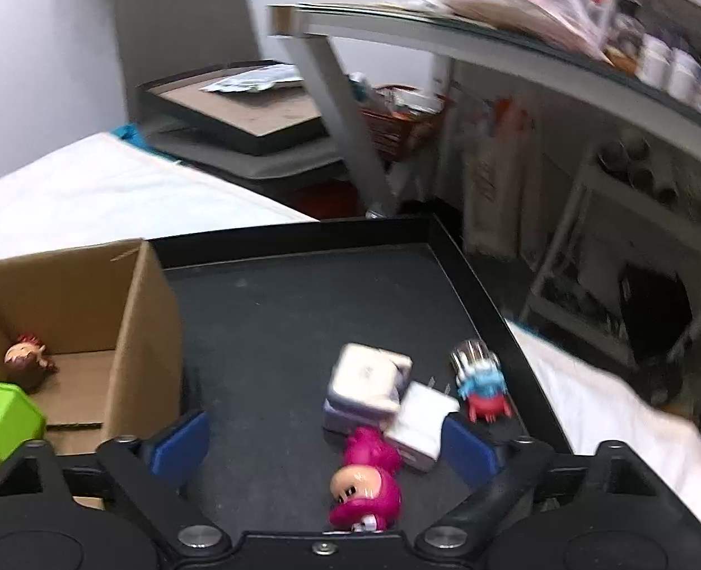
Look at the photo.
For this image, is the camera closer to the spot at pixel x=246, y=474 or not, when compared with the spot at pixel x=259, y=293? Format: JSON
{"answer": true}
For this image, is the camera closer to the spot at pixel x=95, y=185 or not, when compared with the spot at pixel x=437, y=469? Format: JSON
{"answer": false}
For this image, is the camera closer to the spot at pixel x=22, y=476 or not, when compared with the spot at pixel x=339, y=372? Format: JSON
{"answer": true}
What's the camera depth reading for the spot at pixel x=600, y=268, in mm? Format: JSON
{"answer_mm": 649}
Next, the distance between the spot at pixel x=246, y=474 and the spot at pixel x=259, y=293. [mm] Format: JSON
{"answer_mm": 154}
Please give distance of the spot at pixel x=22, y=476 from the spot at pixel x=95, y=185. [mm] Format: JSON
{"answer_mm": 526}
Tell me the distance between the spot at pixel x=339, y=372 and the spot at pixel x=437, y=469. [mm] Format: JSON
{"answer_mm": 85}
